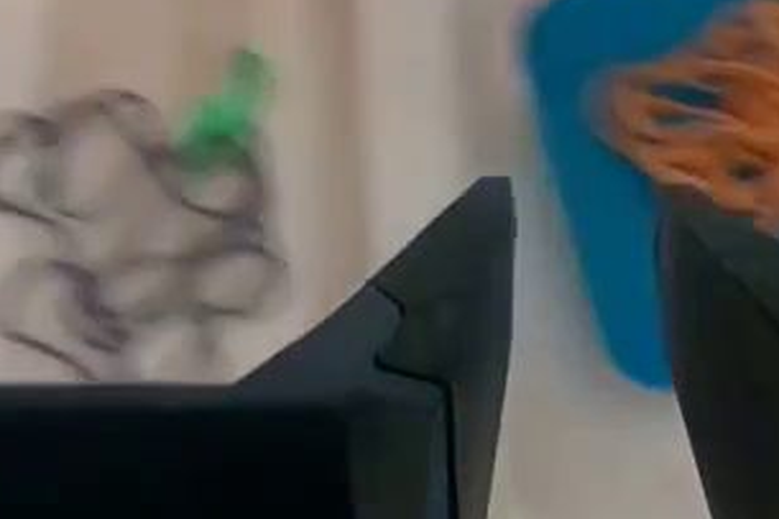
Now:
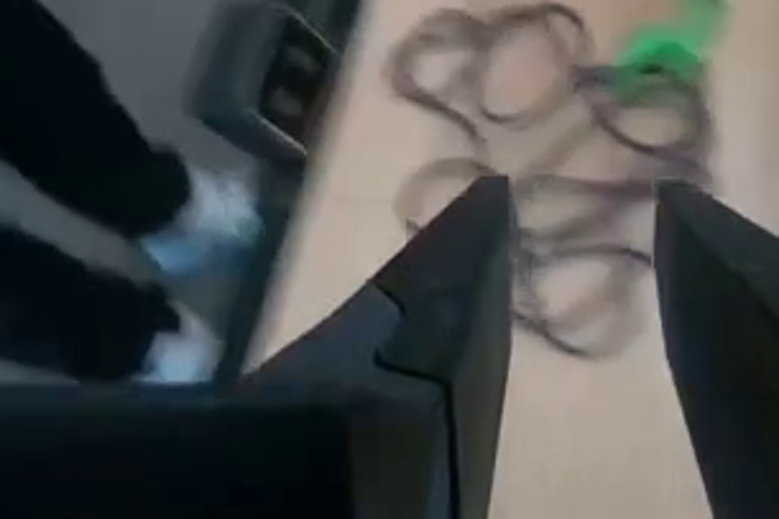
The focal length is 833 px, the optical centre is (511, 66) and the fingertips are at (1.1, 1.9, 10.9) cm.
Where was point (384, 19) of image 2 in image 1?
out of view
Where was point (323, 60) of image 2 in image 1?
out of view
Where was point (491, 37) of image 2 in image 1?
[59, 133]
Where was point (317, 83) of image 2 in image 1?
out of view
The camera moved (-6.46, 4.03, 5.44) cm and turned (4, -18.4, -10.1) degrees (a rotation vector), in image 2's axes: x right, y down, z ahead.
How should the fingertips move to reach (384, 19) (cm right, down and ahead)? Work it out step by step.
Same point in image 1: out of view, so can't triangulate
Depth ≈ 34.0 cm
Right of the camera = (x − centre x) × depth ÷ focal length = (384 − 511) × 34.0 ÷ 833 = -5.2 cm
Down from the camera = (y − centre y) × depth ÷ focal length = (19 − 66) × 34.0 ÷ 833 = -1.9 cm
From the fingertips = (right, down, depth) − fingertips = (-5.2, -1.9, 34.0) − (1.1, 1.9, 10.9) = (-6.3, -3.8, 23.1) cm
Between the fingers? no
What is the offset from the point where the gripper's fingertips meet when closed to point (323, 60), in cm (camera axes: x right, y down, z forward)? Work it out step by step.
Same point in image 1: out of view, so can't triangulate
Depth ≈ 31.3 cm
Right of the camera = (x − centre x) × depth ÷ focal length = (323 − 511) × 31.3 ÷ 833 = -7.1 cm
Down from the camera = (y − centre y) × depth ÷ focal length = (60 − 66) × 31.3 ÷ 833 = -0.2 cm
From the fingertips = (right, down, depth) − fingertips = (-7.1, -0.2, 31.3) − (1.1, 1.9, 10.9) = (-8.2, -2.1, 20.4) cm
Between the fingers? no
